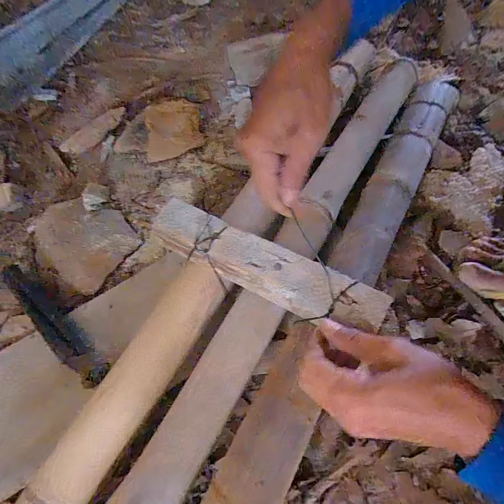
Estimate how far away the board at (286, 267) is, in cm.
33.2
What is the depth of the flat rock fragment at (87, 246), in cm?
52.5
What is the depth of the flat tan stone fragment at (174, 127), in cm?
62.8
